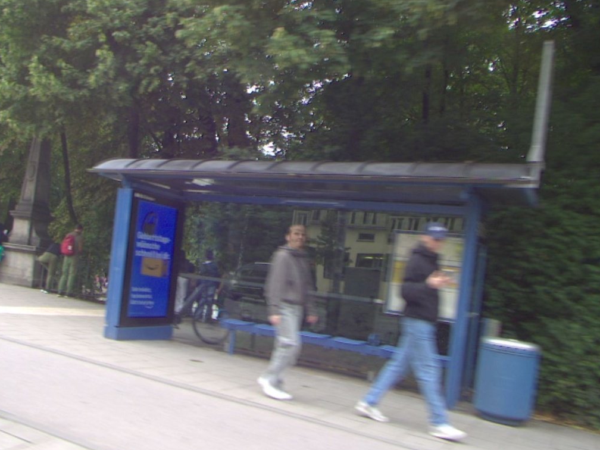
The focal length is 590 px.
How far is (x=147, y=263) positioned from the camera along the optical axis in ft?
28.1

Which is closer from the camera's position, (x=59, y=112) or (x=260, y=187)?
(x=260, y=187)

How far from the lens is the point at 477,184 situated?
6211 millimetres

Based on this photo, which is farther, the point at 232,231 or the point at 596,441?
the point at 232,231

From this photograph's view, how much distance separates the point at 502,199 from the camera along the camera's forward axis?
8.14m

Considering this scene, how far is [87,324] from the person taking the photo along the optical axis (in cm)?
921

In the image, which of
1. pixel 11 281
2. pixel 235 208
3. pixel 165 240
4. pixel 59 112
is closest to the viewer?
pixel 165 240

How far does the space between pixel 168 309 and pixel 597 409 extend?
19.3ft

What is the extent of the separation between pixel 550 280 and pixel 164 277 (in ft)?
17.4

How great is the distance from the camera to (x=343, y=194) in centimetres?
823

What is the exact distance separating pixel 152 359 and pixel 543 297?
4783mm

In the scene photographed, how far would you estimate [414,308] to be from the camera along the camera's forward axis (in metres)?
5.23

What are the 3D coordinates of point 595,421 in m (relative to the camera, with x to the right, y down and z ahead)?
(3.24, 2.10, 6.77)

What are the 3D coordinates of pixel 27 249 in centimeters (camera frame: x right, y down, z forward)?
(-714, 60, 1467)

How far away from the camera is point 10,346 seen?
6233 mm

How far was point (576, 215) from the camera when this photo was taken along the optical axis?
733cm

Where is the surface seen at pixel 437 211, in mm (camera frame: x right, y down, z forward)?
(1706, -153, 7715)

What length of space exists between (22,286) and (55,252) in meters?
1.29

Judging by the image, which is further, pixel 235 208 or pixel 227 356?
pixel 235 208

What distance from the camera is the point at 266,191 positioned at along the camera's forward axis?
8713 mm

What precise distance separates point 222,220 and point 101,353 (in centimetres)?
343

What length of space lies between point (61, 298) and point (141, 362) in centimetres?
771

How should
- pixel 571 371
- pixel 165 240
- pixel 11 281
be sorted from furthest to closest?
1. pixel 11 281
2. pixel 165 240
3. pixel 571 371
